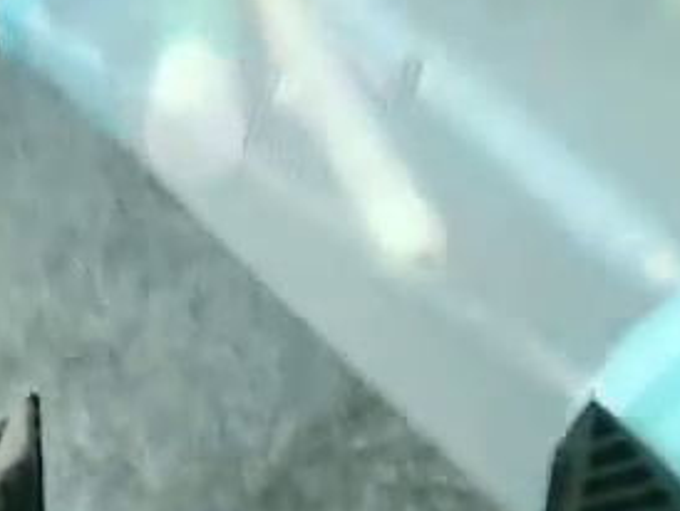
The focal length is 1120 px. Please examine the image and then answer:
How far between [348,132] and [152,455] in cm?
8.1

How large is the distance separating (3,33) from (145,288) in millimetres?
81

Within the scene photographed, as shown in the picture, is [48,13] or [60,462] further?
[48,13]

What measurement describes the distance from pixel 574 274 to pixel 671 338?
0.09 metres

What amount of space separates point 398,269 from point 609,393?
0.312 ft

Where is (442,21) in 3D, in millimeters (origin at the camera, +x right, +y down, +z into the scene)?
(23, -52, 256)

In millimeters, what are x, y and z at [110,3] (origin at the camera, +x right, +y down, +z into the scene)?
(-59, -66, 285)

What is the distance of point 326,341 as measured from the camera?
0.25m

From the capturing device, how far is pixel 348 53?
0.825 feet

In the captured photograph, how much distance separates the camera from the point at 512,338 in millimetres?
210

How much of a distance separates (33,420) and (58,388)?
0.411 feet

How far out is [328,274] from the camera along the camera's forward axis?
22.9 centimetres

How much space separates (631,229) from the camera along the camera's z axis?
0.22 m

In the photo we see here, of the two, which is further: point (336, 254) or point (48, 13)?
point (48, 13)

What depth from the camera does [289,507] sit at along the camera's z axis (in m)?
0.23

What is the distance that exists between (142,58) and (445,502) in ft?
0.42

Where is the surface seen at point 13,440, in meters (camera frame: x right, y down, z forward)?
(-0.034, 0.020, 0.115)

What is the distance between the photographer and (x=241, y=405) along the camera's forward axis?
24.4 cm

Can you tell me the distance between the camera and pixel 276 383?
0.809 feet

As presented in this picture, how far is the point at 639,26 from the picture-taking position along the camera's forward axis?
25.2cm
